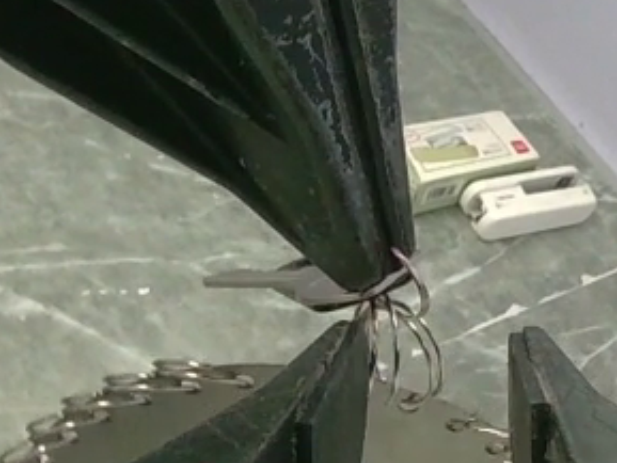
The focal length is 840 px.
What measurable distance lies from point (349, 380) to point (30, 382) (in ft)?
1.165

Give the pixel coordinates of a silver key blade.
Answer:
(265,280)

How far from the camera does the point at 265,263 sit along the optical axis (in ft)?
1.773

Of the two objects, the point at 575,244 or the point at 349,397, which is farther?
the point at 575,244

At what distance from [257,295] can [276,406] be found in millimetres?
419

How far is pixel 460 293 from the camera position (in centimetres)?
55.5

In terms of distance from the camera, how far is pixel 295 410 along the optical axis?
0.105m

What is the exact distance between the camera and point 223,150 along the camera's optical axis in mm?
152

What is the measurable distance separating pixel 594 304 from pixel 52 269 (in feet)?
1.152

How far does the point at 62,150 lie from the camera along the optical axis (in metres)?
0.568

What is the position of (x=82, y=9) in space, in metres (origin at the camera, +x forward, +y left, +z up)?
(0.128, 0.032, 0.032)

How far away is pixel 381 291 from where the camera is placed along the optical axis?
0.514 feet

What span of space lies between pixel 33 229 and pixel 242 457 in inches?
18.17

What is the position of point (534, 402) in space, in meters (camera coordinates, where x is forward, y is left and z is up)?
(0.105, -0.029, -0.022)

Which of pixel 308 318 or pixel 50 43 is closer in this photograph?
pixel 50 43

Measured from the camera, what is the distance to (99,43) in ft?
0.483

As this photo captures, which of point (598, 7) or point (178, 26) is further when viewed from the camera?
point (598, 7)

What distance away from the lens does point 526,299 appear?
563 mm
